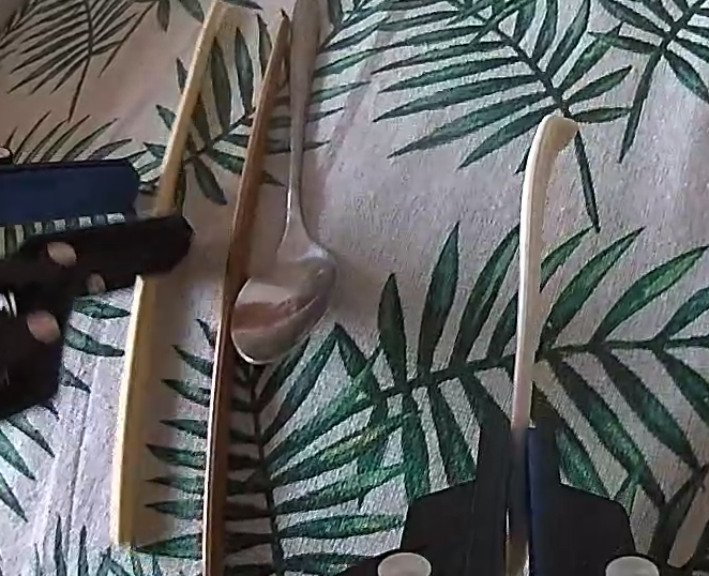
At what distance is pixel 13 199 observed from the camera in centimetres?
17.6

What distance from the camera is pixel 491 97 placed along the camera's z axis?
0.183m

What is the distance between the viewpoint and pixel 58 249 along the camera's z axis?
150 millimetres

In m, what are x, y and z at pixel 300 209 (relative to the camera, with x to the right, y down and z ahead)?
(-0.016, -0.022, 0.188)

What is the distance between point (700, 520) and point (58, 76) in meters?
0.287

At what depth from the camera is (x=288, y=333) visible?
6.79 inches

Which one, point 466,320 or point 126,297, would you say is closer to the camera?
point 466,320

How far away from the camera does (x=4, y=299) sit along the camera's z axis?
0.421 feet

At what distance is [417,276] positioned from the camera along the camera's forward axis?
0.168m

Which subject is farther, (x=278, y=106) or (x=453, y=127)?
(x=278, y=106)

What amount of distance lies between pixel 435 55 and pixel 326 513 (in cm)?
13.7

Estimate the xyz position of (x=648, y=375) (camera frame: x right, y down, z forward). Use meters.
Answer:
(0.066, 0.020, 0.139)

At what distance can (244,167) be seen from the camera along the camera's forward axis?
0.195 meters

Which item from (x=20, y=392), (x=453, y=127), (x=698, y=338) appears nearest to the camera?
(x=20, y=392)

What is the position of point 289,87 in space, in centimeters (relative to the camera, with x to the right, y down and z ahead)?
(-2.3, -6.5, 21.0)

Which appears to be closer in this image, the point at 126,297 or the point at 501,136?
the point at 501,136

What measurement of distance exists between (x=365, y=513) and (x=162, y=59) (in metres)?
0.183

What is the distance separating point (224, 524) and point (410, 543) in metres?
0.083

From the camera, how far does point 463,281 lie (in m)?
0.163

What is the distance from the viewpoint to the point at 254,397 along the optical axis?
17.0 cm

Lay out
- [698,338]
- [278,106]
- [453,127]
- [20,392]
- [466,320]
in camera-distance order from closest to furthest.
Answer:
[20,392]
[698,338]
[466,320]
[453,127]
[278,106]

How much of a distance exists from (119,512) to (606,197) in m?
0.156

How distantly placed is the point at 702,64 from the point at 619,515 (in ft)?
0.459
